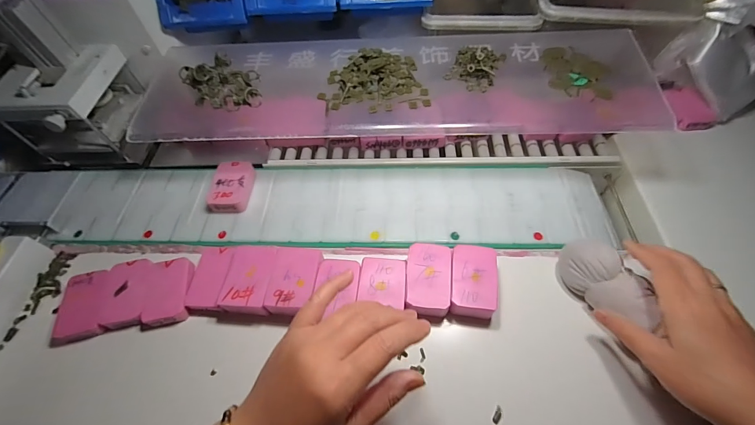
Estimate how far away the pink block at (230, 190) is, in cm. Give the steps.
Endpoints: (230, 161), (230, 212)
True size ~ 6.7 cm
Apparent size = 212 - 161 = 51 px
Focal length ~ 340 px
Distance = focal length * true size / apparent size = 340 * 6.7 / 51 = 44.7 cm
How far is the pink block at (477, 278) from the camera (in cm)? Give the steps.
Endpoints: (476, 245), (473, 317)
True size ~ 7.7 cm
Apparent size = sqrt((476 - 473)**2 + (317 - 245)**2) = 72 px
Distance = focal length * true size / apparent size = 340 * 7.7 / 72 = 36.4 cm
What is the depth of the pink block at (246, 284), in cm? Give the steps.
Endpoints: (251, 245), (241, 313)
True size ~ 7.5 cm
Apparent size = sqrt((251 - 241)**2 + (313 - 245)**2) = 69 px
Distance = focal length * true size / apparent size = 340 * 7.5 / 69 = 37.0 cm
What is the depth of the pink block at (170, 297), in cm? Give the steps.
Endpoints: (171, 259), (163, 325)
True size ~ 7.5 cm
Apparent size = sqrt((171 - 163)**2 + (325 - 259)**2) = 66 px
Distance = focal length * true size / apparent size = 340 * 7.5 / 66 = 38.6 cm
